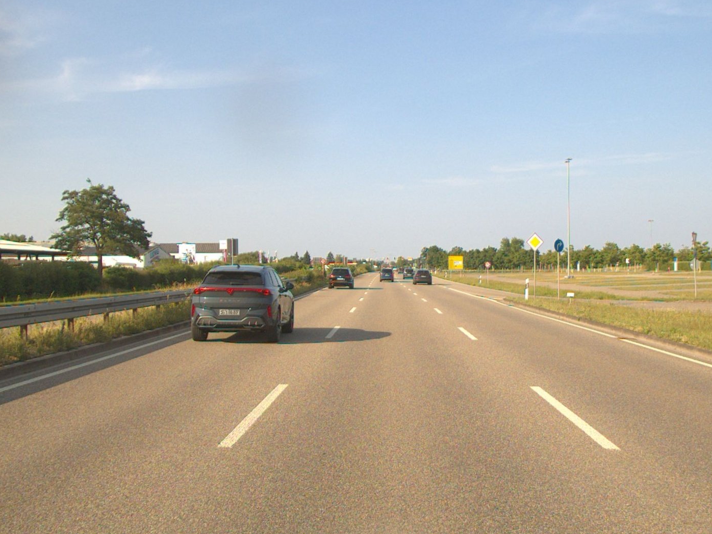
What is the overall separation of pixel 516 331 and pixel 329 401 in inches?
470

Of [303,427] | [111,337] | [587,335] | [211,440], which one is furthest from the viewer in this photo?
[587,335]

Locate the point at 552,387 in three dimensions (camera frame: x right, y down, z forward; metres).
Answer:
(2.62, 1.53, 10.84)

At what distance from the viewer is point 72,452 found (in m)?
6.98

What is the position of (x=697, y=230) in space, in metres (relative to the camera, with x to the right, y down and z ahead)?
(18.81, -1.90, 44.37)

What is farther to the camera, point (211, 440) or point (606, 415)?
point (606, 415)

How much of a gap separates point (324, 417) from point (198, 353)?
707 centimetres

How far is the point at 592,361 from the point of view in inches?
553

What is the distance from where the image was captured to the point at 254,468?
21.0 feet

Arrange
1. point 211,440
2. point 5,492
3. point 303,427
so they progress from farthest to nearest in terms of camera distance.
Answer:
1. point 303,427
2. point 211,440
3. point 5,492

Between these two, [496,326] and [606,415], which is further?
[496,326]

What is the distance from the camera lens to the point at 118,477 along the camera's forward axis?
6.19m

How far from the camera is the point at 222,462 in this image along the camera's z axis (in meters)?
6.62

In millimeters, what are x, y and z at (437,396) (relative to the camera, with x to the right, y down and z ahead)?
(1000, 1514, 10062)

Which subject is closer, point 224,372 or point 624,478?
point 624,478

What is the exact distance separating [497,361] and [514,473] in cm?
772

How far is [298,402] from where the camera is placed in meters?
9.63

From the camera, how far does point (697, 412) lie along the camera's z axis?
8.88 metres

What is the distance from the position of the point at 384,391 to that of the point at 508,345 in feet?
23.5

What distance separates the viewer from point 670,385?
1107 cm

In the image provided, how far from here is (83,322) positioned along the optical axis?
17.3m

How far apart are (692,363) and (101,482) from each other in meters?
10.9

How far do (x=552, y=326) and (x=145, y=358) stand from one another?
1235 centimetres
